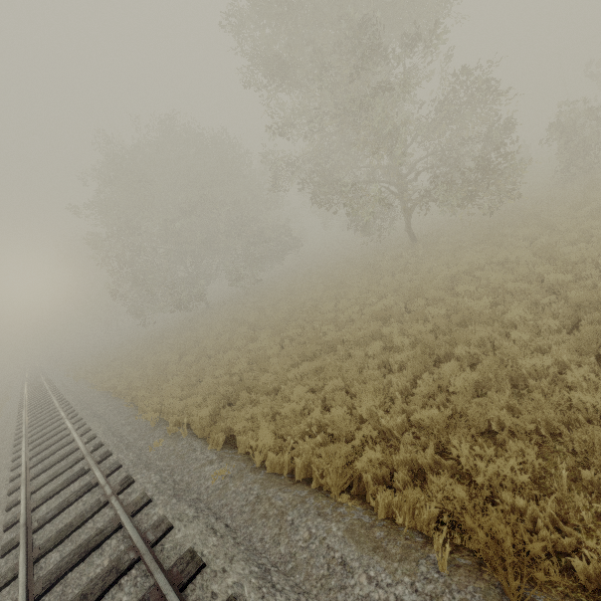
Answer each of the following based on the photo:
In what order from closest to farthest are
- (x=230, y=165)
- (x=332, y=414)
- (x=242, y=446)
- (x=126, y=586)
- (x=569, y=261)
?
(x=126, y=586) < (x=332, y=414) < (x=242, y=446) < (x=569, y=261) < (x=230, y=165)

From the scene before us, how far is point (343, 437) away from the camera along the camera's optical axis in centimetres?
639

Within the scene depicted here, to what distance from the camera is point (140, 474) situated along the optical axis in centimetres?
734

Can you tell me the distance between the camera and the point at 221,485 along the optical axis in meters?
6.03

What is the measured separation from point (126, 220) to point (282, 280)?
14012 millimetres

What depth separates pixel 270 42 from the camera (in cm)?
1496

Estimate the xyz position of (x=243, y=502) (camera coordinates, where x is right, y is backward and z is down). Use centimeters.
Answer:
(-97, -537, 341)

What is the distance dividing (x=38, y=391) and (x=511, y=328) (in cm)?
3375

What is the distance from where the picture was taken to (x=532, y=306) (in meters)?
7.59

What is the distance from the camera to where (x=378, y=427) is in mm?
6209

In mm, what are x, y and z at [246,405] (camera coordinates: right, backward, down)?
(-1588, -9252, 3054)

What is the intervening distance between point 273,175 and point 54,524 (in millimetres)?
20191

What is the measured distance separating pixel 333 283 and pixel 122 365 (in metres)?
16.4

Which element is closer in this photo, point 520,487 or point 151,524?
point 520,487

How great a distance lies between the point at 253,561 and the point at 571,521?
153 inches

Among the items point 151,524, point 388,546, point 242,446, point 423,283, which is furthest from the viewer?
point 423,283

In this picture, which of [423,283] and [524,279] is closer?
[524,279]

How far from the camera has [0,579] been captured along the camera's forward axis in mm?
5754

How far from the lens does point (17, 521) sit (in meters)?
7.52

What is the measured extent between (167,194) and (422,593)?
3336cm

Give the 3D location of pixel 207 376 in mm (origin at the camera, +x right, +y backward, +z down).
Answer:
(-3742, -12716, 3054)

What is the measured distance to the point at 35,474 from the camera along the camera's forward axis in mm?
9762
